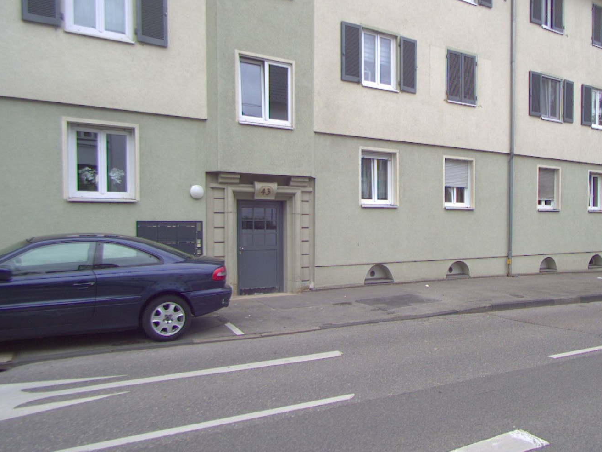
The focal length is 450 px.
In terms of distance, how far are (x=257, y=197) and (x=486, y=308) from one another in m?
5.62

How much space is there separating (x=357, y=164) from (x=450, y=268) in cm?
438

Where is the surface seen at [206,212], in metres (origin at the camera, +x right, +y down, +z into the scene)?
(-2.00, -0.27, 10.02)

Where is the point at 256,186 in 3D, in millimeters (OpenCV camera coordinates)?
(-975, -849, 10316)

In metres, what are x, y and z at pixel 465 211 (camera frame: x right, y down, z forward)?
(4.93, -0.44, 13.11)

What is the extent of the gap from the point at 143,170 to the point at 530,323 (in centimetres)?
777

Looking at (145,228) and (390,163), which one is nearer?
(145,228)

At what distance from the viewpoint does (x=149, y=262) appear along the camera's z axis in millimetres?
6453

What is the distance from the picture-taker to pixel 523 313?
8.13 metres

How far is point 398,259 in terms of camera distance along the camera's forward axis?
39.8ft

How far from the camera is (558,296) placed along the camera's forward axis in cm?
991

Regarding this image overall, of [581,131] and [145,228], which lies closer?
[145,228]

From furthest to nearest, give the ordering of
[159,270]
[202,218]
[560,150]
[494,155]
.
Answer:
[560,150], [494,155], [202,218], [159,270]

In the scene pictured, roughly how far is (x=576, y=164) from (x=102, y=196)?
1522 cm

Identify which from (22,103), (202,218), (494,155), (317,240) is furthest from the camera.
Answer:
(494,155)

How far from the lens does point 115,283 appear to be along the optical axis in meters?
6.18

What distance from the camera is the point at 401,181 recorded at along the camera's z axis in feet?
39.7

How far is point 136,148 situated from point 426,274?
7954 mm

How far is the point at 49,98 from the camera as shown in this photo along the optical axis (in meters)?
8.79

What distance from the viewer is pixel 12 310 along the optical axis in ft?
18.6

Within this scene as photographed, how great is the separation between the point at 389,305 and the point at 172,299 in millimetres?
4075

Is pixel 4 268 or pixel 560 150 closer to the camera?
pixel 4 268

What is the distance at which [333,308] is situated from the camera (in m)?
8.30
